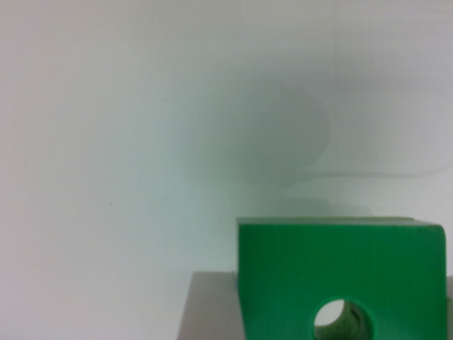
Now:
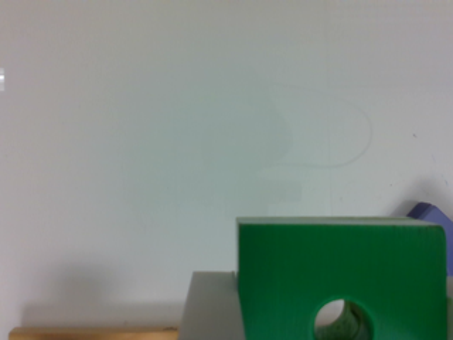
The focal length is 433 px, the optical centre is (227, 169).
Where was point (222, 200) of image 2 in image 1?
[212, 226]
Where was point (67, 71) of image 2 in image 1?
out of view
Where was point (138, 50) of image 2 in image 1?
out of view
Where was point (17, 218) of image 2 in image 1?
out of view
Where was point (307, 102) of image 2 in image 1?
[372, 46]
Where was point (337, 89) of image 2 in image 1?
[426, 23]
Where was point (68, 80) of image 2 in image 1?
out of view
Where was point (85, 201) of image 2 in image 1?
out of view
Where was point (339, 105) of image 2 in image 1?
[429, 52]
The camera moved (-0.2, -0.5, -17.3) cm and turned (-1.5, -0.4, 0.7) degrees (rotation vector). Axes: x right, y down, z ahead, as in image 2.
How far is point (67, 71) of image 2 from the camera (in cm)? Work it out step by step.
In image 1: out of view, so can't triangulate
Depth: about 37.0 cm
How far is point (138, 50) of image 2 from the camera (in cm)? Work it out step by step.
In image 1: out of view, so can't triangulate
Depth: about 37.0 cm
